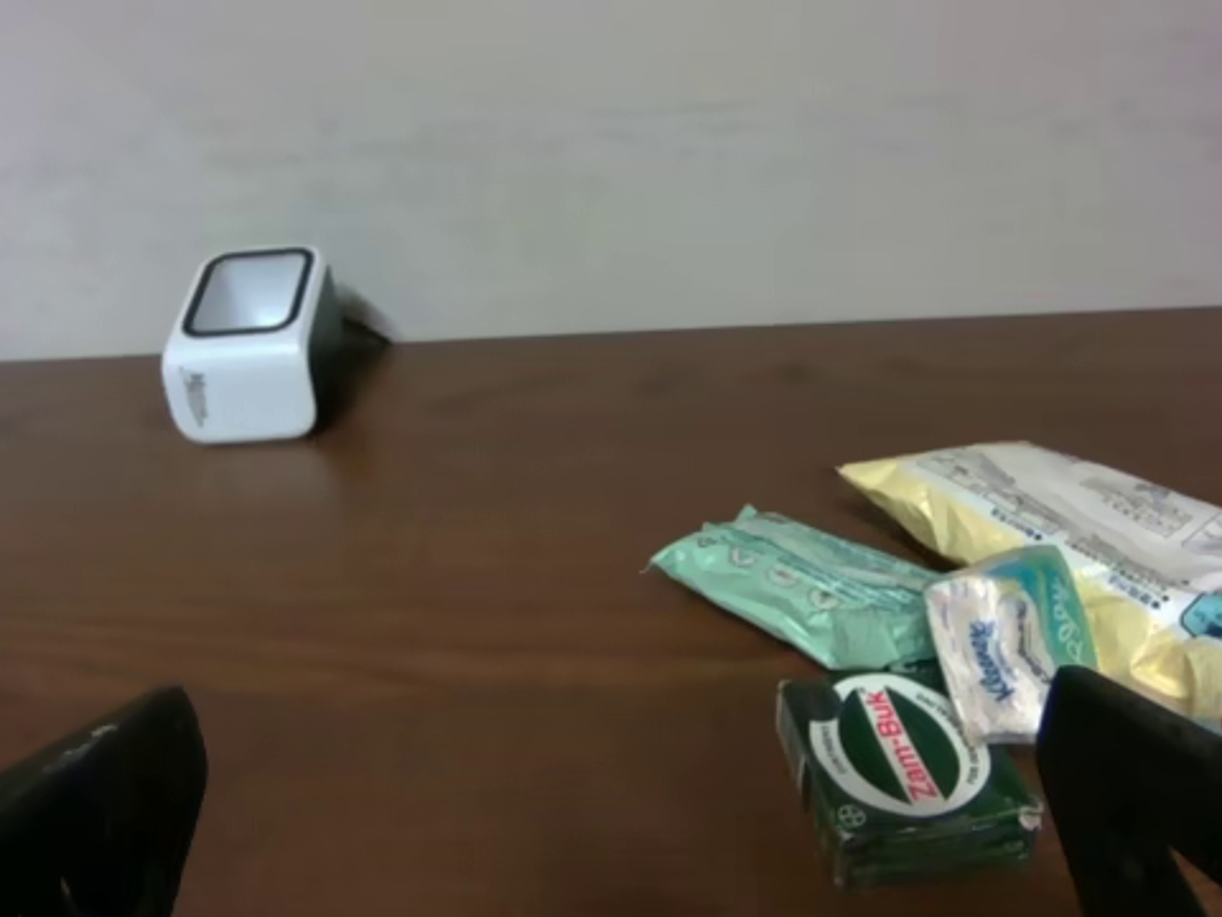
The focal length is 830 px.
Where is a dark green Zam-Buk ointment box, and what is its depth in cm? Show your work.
Position in the image: (925, 811)
Opposite edges: (799, 788), (1006, 757)
Apparent span = √((1006 − 799)² + (788 − 757)²) = 209 px
True span ≈ 6.4 cm
Distance = focal length × true span ÷ apparent span = 830 × 6.4 ÷ 209 = 25.4 cm
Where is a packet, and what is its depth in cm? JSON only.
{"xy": [823, 589], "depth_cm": 31.6}
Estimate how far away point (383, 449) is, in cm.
49.0
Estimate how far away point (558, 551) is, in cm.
39.6
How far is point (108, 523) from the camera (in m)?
0.444
